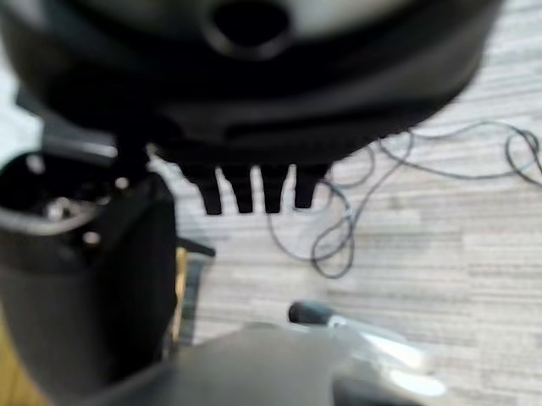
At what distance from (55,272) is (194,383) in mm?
64

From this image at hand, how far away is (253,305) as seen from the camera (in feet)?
1.964

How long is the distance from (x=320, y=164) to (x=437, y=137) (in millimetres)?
585

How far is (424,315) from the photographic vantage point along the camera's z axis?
47.7 cm

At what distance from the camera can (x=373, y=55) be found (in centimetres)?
4.5

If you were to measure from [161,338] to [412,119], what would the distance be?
10.3 cm

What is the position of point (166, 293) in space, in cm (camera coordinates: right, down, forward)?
(-3.5, 2.8, 8.7)

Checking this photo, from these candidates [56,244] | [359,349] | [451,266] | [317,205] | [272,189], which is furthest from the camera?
[317,205]

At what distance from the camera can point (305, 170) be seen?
0.098m

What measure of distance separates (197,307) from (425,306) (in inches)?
20.26

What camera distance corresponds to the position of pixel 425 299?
482mm

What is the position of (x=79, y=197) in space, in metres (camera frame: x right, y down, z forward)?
(-0.050, -0.004, 0.067)

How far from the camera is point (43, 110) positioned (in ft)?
0.209

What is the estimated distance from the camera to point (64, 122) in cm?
6.5

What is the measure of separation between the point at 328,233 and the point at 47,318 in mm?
547

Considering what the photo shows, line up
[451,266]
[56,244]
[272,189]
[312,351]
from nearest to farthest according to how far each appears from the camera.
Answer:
1. [56,244]
2. [272,189]
3. [312,351]
4. [451,266]

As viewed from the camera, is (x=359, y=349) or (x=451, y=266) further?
(x=451, y=266)

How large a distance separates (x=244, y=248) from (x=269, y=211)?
0.523m

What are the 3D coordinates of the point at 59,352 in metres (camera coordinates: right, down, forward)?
(-0.059, 0.040, 0.071)

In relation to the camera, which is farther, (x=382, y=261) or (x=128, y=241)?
(x=382, y=261)

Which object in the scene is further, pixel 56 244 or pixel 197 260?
pixel 197 260

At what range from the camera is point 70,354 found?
0.071m

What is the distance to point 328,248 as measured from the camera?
0.570m
